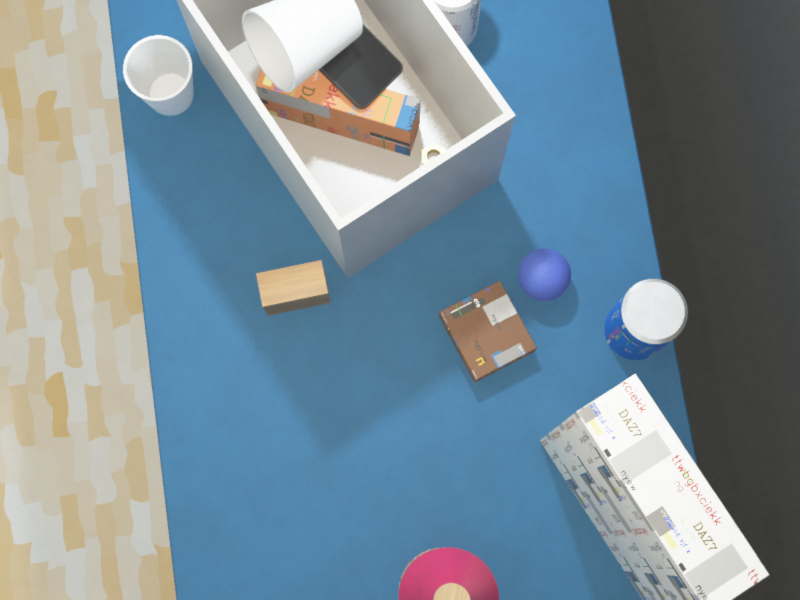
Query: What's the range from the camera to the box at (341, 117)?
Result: 1.40 m
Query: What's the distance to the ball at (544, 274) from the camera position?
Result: 1.38 m
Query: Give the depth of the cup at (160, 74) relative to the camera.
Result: 1.47 m
